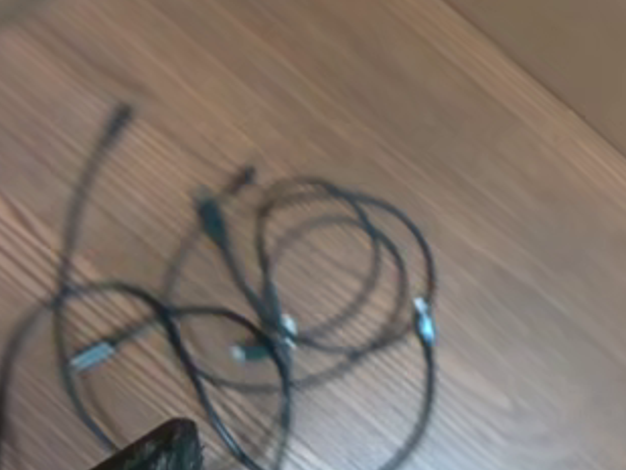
How far away from the viewer does the point at (288, 300) sit in centimeters?
=> Roughly 49.5 centimetres
If I'm looking through this camera, how far away is the point at (460, 357) in centimeters?
=> Roughly 49.9 centimetres
Kindly provide the distance between the point at (242, 213) and the point at (288, 300). Measure in centimeters.
=> Roughly 7.4 centimetres
Compute the depth of the point at (29, 312) in camera coordinates. Measure in centimeters.
=> Roughly 47.2 centimetres
